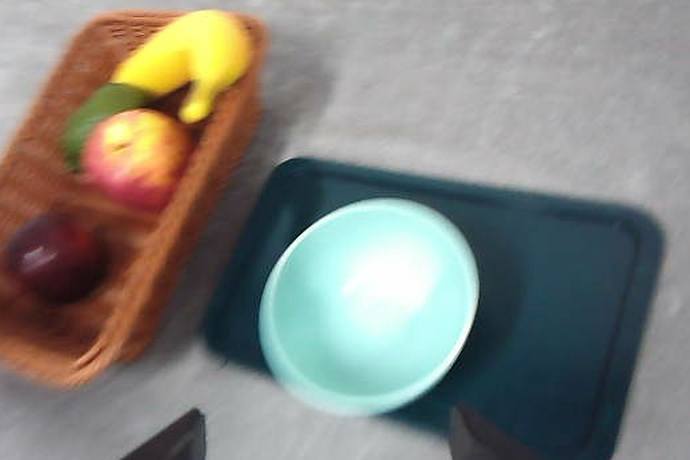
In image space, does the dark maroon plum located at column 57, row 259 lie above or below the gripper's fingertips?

above

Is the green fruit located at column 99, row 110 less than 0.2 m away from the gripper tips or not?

no

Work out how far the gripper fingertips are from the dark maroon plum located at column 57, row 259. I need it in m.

0.360 m

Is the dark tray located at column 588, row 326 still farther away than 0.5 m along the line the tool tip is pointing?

no

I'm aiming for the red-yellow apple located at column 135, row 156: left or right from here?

left

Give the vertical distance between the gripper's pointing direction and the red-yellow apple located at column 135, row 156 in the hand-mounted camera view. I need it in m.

0.003 m up

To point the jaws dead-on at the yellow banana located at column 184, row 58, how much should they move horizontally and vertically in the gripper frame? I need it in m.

0.103 m left / 0.066 m up

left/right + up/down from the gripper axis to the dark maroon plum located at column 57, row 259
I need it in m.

0.189 m left / 0.066 m down

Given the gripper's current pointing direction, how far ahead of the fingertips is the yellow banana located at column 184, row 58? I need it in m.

0.367 m

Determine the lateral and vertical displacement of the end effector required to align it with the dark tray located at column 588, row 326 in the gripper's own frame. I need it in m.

0.148 m right / 0.074 m down

